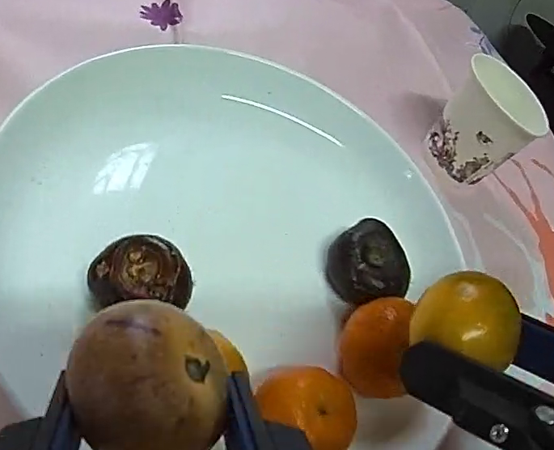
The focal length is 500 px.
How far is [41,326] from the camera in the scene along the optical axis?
7.02 inches

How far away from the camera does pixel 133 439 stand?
0.301 ft

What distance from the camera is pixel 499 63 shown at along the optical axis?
1.097ft

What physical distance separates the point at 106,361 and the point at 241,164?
19.4cm

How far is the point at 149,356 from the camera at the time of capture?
0.314 ft

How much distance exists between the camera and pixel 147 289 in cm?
19.0

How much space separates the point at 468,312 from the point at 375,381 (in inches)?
3.12

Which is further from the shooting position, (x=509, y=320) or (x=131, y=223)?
(x=131, y=223)

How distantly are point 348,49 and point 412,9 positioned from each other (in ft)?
0.543

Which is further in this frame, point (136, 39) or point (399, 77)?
point (399, 77)

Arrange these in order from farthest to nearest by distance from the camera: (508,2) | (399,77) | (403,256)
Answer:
(508,2) → (399,77) → (403,256)

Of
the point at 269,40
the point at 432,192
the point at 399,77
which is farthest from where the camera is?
the point at 399,77

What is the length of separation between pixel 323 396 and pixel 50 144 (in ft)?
0.551

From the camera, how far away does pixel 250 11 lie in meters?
0.362

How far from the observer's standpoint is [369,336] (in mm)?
216

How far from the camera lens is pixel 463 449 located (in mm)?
249

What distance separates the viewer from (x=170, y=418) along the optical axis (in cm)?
9.3

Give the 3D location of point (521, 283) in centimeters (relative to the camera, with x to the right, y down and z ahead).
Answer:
(18.3, 3.8, 33.4)

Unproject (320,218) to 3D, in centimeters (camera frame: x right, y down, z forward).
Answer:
(2.5, -0.4, 28.1)

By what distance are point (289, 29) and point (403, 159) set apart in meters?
0.145

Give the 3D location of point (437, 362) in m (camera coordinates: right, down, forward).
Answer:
(0.048, 0.038, 0.137)

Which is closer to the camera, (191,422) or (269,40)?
(191,422)

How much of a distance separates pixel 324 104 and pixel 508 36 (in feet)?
4.015
